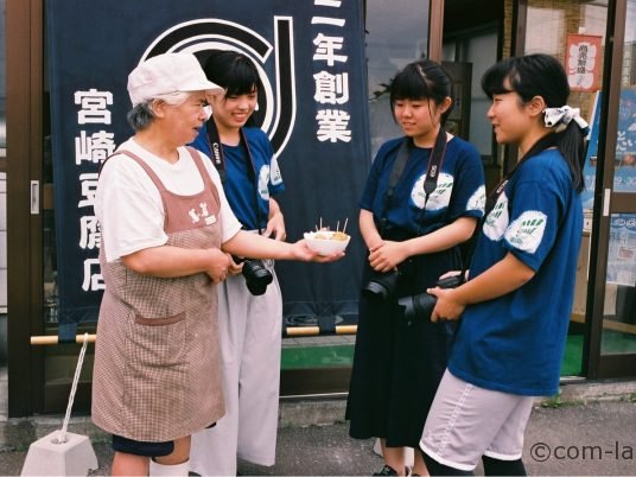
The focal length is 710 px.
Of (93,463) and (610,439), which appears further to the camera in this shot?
(610,439)

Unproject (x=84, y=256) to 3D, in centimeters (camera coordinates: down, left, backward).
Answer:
(10, 124, -382)

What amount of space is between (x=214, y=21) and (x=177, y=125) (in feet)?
5.04

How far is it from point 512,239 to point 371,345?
1.28 metres

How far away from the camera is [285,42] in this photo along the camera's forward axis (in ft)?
13.1

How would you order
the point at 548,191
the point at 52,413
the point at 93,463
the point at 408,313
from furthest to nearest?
1. the point at 52,413
2. the point at 93,463
3. the point at 408,313
4. the point at 548,191

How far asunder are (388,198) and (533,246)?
1084mm

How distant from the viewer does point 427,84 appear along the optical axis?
10.5ft

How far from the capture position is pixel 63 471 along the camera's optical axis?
3.19 m

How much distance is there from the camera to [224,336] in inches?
136

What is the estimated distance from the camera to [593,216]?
16.8 ft

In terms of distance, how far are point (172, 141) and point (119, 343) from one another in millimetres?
749

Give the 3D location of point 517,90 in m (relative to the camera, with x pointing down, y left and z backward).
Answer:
(-0.52, -0.70, -2.49)

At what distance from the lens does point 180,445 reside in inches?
110

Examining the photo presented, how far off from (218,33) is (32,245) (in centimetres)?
157

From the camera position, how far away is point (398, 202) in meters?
3.33

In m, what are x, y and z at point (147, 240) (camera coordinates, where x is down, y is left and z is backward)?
(0.01, 0.57, -2.41)

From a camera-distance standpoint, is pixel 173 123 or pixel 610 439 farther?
pixel 610 439

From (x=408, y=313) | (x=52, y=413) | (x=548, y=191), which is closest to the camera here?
(x=548, y=191)

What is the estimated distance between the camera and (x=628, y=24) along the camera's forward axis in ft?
16.9

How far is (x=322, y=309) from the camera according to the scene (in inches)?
163

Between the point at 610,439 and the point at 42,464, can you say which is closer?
the point at 42,464

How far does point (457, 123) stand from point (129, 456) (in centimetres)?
498
